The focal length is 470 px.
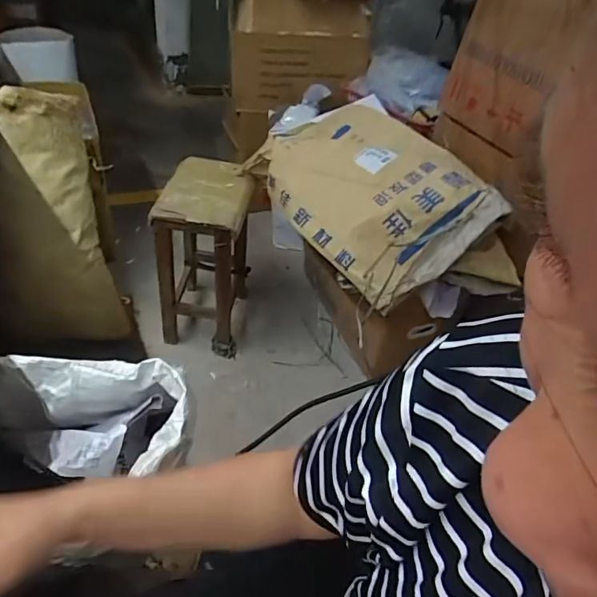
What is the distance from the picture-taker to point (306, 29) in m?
2.006

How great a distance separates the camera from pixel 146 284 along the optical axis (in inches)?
71.60

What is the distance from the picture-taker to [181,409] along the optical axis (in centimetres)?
58.5

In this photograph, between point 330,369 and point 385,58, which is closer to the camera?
point 330,369

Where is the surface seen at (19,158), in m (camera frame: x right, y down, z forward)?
(-0.752, -0.379, 1.259)

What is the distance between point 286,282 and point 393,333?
0.636 meters

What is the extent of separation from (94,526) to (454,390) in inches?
10.75

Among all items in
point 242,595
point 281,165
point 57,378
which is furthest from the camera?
point 281,165

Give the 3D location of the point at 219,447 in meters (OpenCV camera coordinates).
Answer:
(-0.243, 0.460, 1.439)

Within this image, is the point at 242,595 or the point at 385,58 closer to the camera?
the point at 242,595

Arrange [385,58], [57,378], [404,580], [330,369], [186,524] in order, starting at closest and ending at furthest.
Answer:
[404,580] → [186,524] → [57,378] → [330,369] → [385,58]

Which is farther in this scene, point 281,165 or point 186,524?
point 281,165

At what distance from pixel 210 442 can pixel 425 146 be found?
1111mm

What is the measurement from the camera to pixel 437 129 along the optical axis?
1.563 meters

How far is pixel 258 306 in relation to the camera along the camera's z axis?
1.799 m

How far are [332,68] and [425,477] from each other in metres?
2.228

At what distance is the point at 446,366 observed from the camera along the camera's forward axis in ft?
0.865

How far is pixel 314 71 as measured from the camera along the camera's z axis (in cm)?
213.5

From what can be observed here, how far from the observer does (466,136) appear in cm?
146.6

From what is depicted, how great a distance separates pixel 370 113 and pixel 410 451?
148.5 centimetres

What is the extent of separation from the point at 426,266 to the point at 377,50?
1.642 metres

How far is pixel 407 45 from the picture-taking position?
2478 mm

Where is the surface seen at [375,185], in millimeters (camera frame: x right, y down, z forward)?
(205, -300, 1238)
